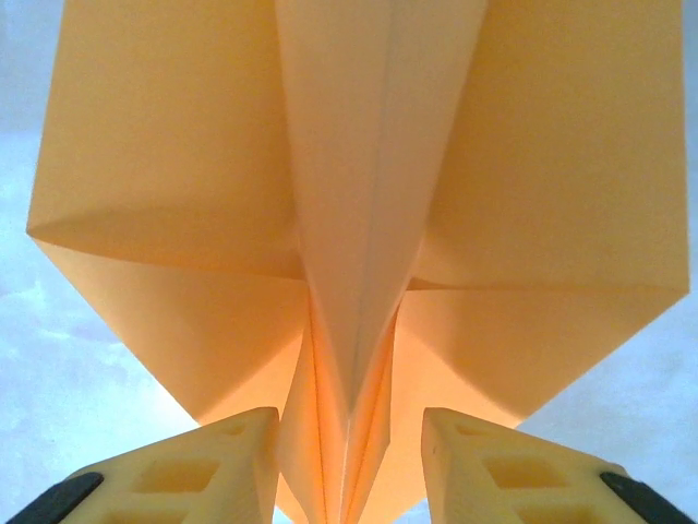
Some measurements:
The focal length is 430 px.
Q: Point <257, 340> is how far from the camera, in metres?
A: 0.082
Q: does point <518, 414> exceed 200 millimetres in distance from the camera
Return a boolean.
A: false
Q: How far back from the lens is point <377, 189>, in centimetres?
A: 7.4
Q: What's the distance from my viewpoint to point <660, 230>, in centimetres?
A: 7.2
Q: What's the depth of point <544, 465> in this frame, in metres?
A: 0.069
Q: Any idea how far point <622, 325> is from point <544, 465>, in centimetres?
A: 2.9
